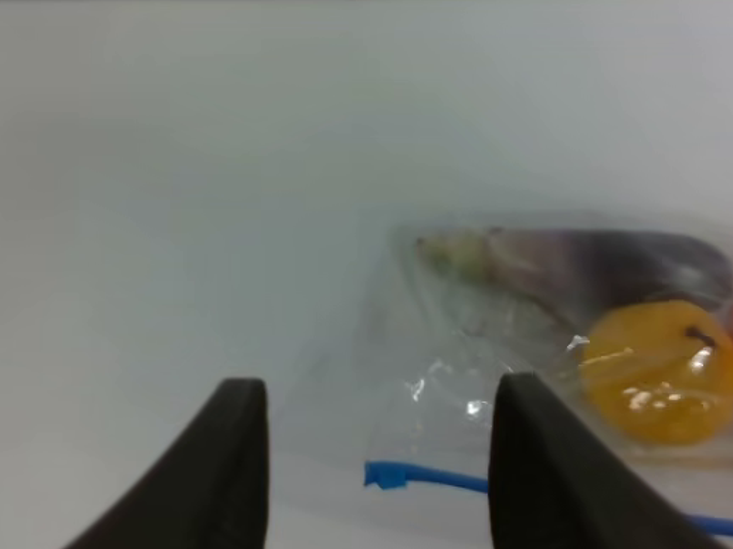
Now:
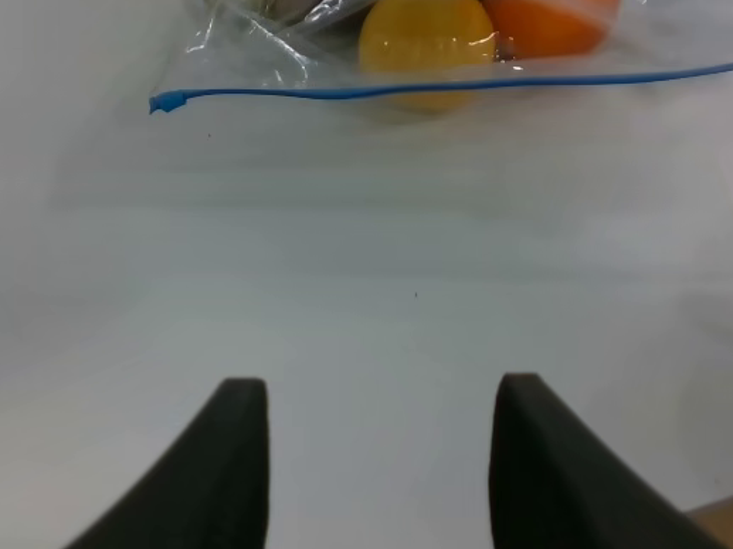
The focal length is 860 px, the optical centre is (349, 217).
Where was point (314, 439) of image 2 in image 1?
out of view
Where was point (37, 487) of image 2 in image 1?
out of view
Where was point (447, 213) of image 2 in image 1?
out of view
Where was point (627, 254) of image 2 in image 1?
out of view
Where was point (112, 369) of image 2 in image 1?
out of view
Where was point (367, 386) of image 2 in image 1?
out of view
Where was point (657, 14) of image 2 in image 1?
out of view
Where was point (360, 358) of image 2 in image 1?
out of view
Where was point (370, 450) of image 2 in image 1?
out of view
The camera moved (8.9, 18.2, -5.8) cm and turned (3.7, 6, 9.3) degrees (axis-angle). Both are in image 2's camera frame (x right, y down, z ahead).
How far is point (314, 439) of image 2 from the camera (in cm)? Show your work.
Same point in image 1: out of view, so can't triangulate
Depth by eye ≈ 33.3 cm
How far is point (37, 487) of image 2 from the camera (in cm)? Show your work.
Same point in image 1: out of view, so can't triangulate
Depth by eye ≈ 31.6 cm
